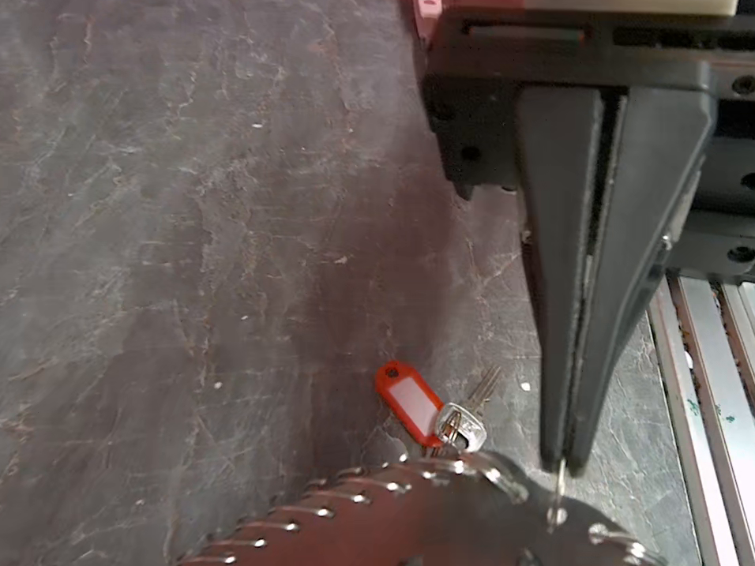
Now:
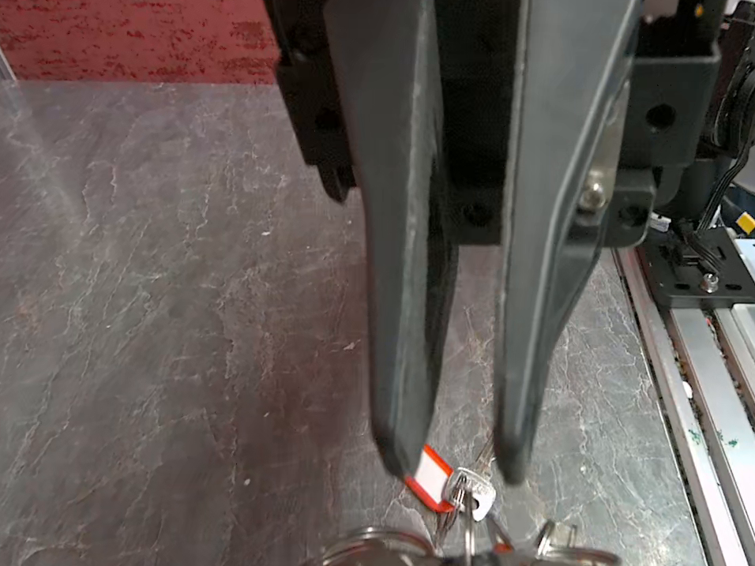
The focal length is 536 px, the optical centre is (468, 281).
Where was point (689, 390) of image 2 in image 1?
[689, 360]
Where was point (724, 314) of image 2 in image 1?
[731, 290]
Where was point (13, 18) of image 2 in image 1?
out of view
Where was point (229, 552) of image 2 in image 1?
[192, 457]
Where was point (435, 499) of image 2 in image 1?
[423, 431]
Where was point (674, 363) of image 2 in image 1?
[678, 331]
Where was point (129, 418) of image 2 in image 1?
[88, 298]
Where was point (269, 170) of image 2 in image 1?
[266, 59]
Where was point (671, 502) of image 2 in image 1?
[664, 468]
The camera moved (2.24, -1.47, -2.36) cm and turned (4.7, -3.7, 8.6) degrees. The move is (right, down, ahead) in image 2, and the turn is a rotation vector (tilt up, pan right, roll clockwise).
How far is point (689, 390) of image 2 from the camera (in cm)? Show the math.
Match in image 1: (689, 360)
Lens distortion: small
Corrected for the turn = (689, 360) rotated by (-4.7, 3.7, -8.6) degrees = (747, 370)
Shift in x = 747 − 689 = 58 px
Pixels from centre = 747 − 468 = 279 px
Depth = (focal length × move right − pixels from centre × move ahead) ÷ shift = (536 × 2.24 − 279 × (-2.36)) ÷ 58 = (1200.64 − (-658.44)) ÷ 58 = 1859.08 ÷ 58 = 32.1 cm
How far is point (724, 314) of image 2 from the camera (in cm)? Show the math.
Match in image 1: (731, 290)
Lens distortion: small
Corrected for the turn = (731, 290) rotated by (-4.7, 3.7, -8.6) degrees = (777, 291)
Shift in x = 777 − 724 = 53 px
Pixels from centre = 777 − 468 = 309 px
Depth = (focal length × move right − pixels from centre × move ahead) ÷ shift = (536 × 2.24 − 309 × (-2.36)) ÷ 53 = (1200.64 − (-729.24)) ÷ 53 = 1929.88 ÷ 53 = 36.4 cm
